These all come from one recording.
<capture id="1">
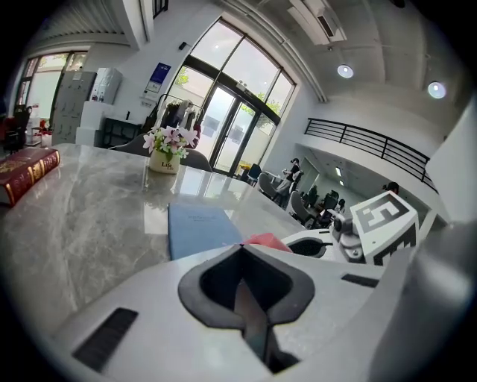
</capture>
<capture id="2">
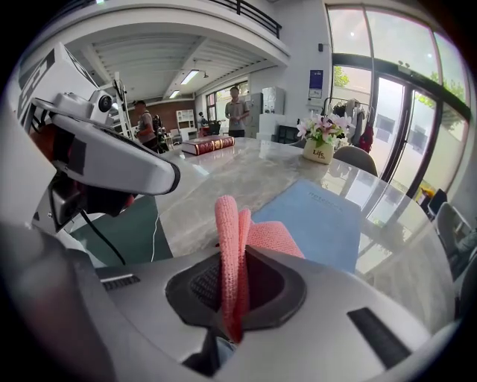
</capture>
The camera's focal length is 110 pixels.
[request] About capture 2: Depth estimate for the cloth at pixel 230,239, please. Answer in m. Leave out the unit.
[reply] 0.08
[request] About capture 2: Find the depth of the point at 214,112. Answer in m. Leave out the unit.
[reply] 4.54
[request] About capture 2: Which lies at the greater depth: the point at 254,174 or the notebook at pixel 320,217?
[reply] point at 254,174
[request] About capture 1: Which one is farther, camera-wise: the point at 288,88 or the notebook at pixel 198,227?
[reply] point at 288,88
